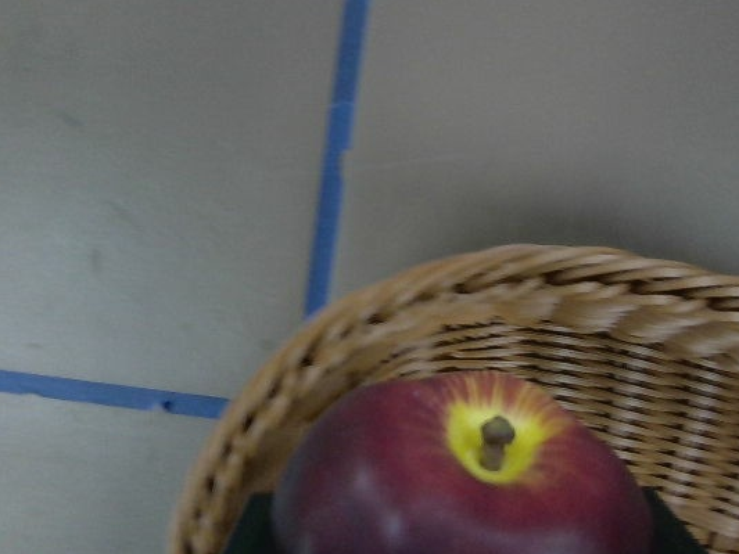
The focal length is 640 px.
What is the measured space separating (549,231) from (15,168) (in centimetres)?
22.3

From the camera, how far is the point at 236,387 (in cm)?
28.6

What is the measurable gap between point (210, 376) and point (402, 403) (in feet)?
0.529

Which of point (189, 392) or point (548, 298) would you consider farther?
point (189, 392)

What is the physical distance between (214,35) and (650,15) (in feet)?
0.578

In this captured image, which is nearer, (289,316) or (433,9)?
(433,9)

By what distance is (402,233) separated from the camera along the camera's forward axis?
0.895 ft

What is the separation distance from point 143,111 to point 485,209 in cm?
14.6

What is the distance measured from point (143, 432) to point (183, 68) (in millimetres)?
157

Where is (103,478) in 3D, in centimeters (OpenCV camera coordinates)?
(-11.9, 9.1, 29.5)

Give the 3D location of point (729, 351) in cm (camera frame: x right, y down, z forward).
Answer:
(14.2, 2.9, 24.8)

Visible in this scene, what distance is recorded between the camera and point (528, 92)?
26.2cm

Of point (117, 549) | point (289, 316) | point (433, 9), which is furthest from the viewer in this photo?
point (117, 549)

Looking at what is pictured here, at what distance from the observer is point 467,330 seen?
0.261 m

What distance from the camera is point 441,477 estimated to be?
0.128 meters

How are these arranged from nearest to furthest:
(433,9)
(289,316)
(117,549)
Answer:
(433,9), (289,316), (117,549)

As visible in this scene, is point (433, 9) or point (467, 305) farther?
point (433, 9)

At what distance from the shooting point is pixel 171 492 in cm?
29.5

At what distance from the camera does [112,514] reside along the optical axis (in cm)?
29.8

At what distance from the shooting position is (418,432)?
0.137 m

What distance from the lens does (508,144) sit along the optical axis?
266mm

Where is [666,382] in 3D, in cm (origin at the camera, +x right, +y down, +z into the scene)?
(12.5, 4.5, 26.5)

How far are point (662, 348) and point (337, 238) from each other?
14.2 centimetres
